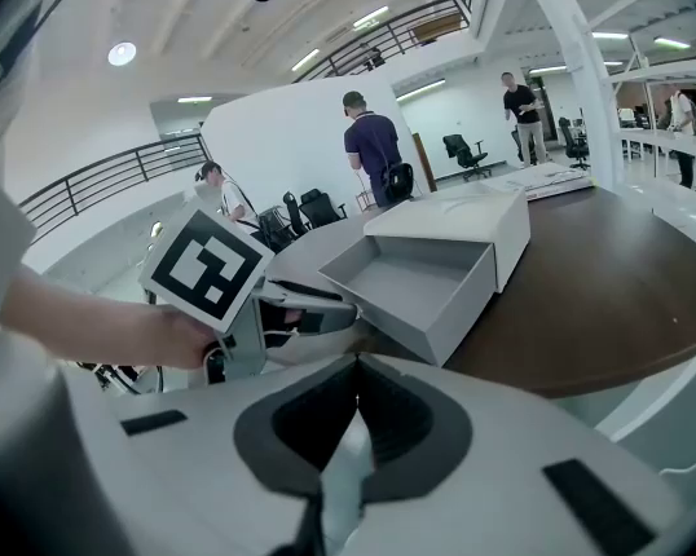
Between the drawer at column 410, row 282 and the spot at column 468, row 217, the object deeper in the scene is the drawer at column 410, row 282.
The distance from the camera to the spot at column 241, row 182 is three hundred forty-five centimetres.
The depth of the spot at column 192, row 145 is three hundred thirty centimetres.
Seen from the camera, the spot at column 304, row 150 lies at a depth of two hundred sixty-seven centimetres.
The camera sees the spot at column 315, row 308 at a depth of seventeen centimetres.
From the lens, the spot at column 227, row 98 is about three hundred thirty-two centimetres away.
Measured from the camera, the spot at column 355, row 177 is two hundred sixty-five centimetres away.
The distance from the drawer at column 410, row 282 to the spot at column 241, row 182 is four hundred thirty-five centimetres.
